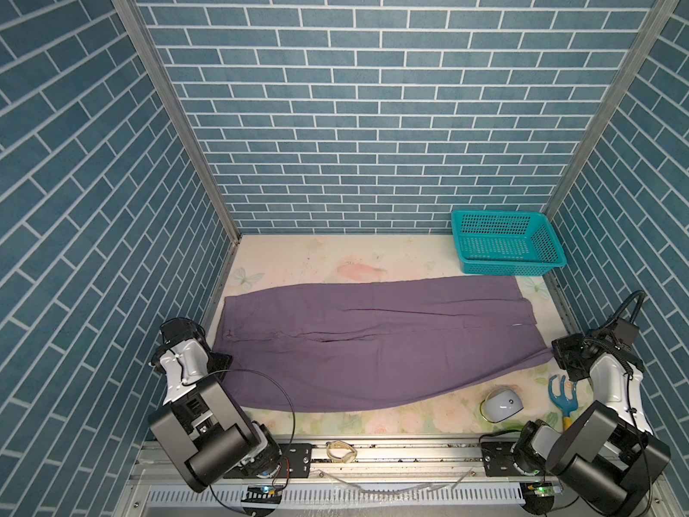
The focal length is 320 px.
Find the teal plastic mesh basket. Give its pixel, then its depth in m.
(485, 242), 1.217 m
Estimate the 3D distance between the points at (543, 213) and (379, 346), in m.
0.79
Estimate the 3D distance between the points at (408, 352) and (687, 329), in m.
0.63
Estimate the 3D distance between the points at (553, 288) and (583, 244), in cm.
20.2
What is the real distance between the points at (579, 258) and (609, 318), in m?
0.39
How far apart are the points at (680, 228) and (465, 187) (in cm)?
57.7
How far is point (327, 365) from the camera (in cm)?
91.4
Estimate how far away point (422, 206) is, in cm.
116.6
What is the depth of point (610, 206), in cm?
89.0
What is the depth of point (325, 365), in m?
0.90
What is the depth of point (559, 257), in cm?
104.8
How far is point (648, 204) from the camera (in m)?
0.77
